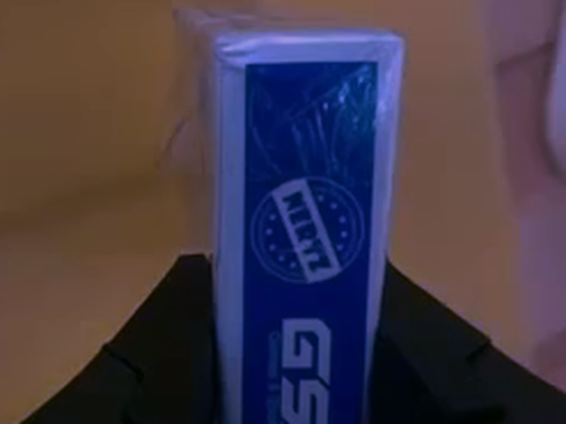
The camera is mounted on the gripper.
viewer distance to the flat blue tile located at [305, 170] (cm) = 7.0
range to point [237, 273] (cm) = 7.2
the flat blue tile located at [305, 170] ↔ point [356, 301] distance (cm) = 1.4
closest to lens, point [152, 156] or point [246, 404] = point [246, 404]
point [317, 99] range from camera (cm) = 6.8
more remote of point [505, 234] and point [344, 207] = point [505, 234]
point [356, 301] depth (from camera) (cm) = 7.4
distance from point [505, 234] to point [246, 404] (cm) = 18.8
